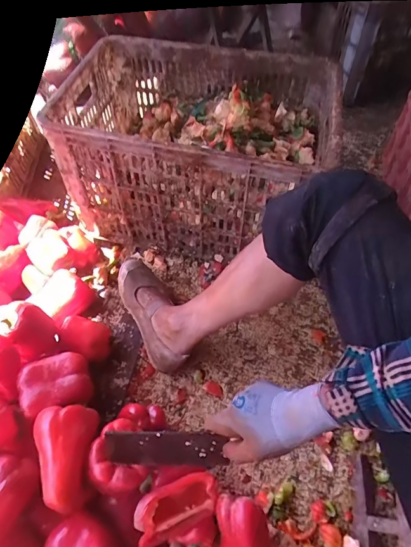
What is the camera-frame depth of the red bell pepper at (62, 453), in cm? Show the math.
Edge pixels: (72, 405), (57, 513)
Physical size parallel to the image plane ≈ 14.5 cm
Size in the image = √((72 - 57)² + (513 - 405)²) = 109 px
Focal length ≈ 380 px
Depth = focal length × physical size / size in the image = 380 × 14.5 / 109 = 50.6 cm
